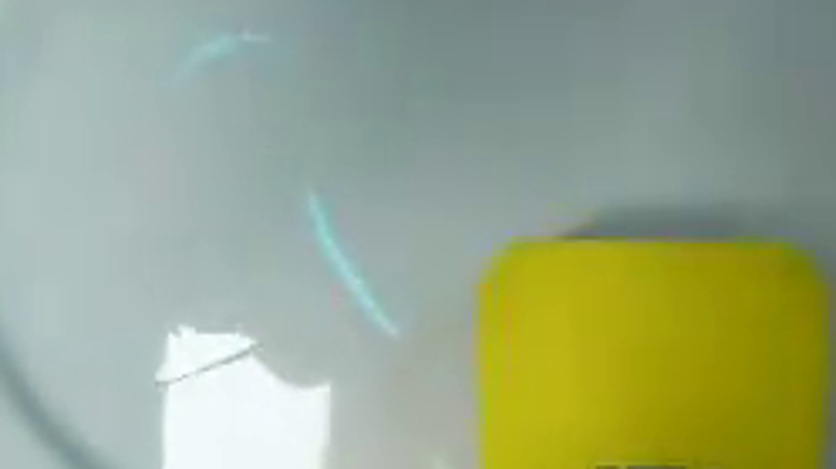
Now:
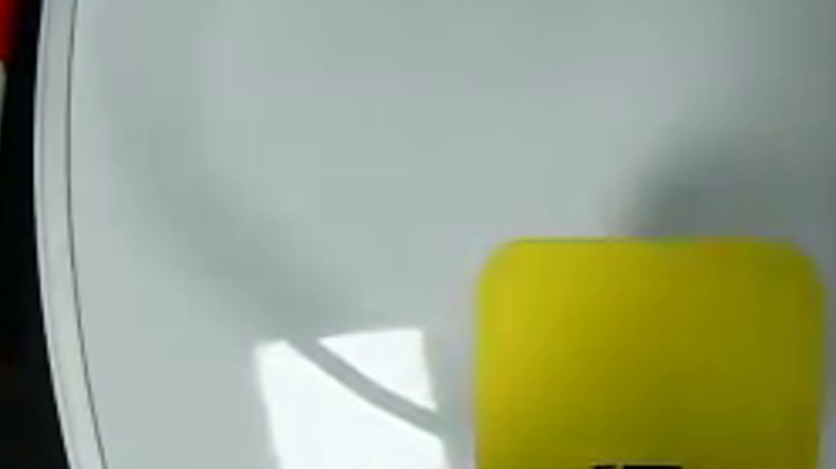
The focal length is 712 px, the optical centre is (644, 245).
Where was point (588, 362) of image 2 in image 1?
moved
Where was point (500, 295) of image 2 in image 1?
moved
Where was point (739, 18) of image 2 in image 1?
out of view
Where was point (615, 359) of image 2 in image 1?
moved
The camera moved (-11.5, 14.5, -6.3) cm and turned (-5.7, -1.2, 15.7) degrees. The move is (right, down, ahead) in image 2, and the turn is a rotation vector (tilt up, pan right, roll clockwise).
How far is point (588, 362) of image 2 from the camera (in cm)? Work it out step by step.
Match in image 1: it moved, so can't triangulate
Estimated depth ≈ 9.0 cm
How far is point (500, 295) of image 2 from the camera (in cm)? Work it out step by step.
Match in image 1: it moved, so can't triangulate
Estimated depth ≈ 9.1 cm
